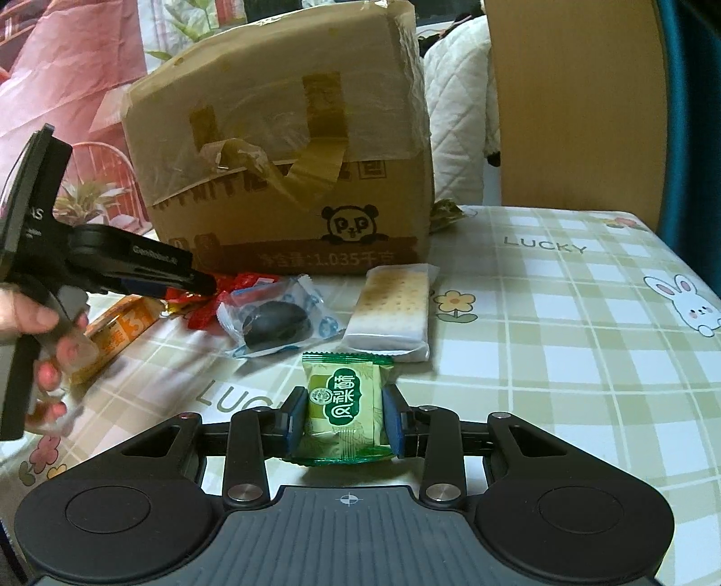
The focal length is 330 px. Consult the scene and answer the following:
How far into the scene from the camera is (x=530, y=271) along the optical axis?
258 millimetres

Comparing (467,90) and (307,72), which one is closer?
(307,72)

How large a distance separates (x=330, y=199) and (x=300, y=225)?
0.125 feet

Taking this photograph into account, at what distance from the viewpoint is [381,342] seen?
191mm

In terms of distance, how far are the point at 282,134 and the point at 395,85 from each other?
9.5cm

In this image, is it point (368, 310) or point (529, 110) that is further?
point (529, 110)

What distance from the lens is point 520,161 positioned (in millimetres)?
502

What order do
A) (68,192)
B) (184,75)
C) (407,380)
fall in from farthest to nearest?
(68,192) > (184,75) > (407,380)

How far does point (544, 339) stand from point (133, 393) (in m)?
0.292

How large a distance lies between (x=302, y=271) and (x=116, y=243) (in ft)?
0.589

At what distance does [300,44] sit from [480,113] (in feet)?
1.974

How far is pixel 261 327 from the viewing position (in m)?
0.228

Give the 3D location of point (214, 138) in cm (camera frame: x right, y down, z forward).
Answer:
(-11.3, -15.1, 24.8)

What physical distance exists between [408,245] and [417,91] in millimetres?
138

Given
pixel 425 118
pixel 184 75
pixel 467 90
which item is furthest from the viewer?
pixel 467 90

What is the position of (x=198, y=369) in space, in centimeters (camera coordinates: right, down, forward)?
(-10.5, 4.1, 22.4)

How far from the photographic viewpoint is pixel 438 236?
34.3cm

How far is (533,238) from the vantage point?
310 millimetres

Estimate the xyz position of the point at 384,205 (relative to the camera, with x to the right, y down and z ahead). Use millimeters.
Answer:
(31, -82, 248)

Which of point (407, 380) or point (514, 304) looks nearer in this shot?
point (407, 380)

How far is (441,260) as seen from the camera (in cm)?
29.8

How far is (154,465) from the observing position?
58mm

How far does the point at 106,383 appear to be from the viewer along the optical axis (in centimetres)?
22.4
